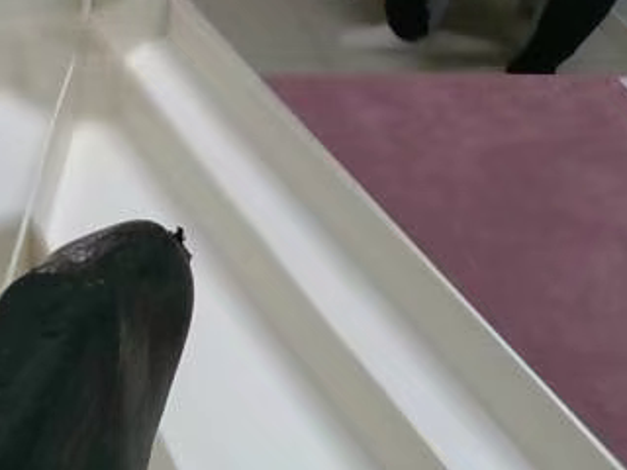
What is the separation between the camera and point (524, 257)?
0.389 m

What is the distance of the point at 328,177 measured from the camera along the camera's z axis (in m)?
0.345

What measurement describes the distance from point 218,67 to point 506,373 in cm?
20.0

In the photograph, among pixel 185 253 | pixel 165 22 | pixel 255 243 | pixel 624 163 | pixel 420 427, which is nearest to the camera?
pixel 185 253

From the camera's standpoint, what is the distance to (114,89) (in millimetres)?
381

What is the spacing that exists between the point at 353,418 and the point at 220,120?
0.546 ft

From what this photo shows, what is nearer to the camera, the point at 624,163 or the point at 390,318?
the point at 390,318

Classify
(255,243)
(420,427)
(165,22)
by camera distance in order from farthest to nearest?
1. (165,22)
2. (255,243)
3. (420,427)

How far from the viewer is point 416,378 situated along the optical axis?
12.04 inches

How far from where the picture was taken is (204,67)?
0.390 meters

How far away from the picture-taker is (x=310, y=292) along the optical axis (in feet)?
1.046

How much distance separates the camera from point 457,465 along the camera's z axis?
27.6 cm

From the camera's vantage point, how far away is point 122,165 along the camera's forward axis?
36.5 cm

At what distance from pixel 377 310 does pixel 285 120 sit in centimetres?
9.9

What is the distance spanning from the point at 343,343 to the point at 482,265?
4.26 inches

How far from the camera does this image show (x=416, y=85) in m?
0.479

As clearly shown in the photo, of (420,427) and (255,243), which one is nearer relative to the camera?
(420,427)

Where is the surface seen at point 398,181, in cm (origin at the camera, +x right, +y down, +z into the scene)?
(4.5, -2.9, 41.0)

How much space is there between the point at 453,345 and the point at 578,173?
0.194 meters

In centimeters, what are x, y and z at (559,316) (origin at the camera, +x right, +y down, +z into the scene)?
(11.6, 3.8, 36.4)

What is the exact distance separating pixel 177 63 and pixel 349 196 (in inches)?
4.99

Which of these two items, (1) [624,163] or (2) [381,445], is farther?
(1) [624,163]

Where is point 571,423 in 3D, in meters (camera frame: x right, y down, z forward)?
(0.090, 0.066, 0.273)
